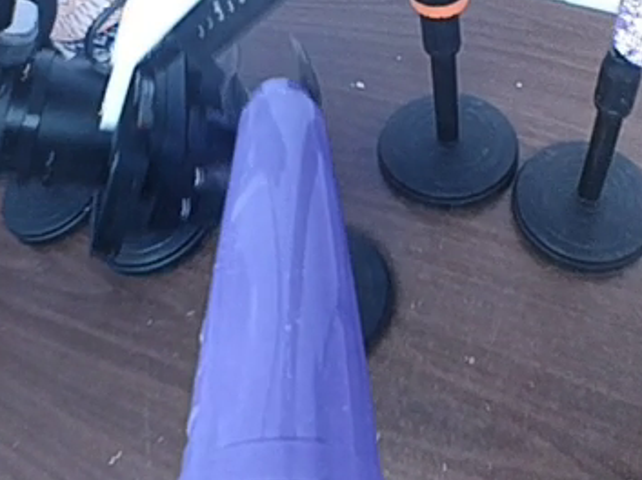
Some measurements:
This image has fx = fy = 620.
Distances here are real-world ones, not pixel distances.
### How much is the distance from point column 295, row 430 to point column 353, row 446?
Roughly 1.0 centimetres

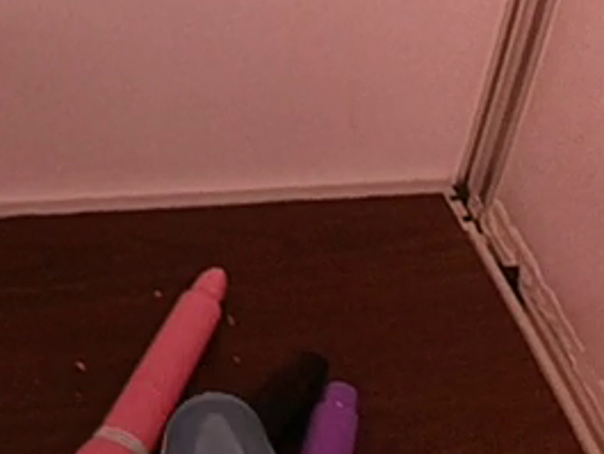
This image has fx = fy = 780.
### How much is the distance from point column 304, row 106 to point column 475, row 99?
Roughly 16.1 centimetres

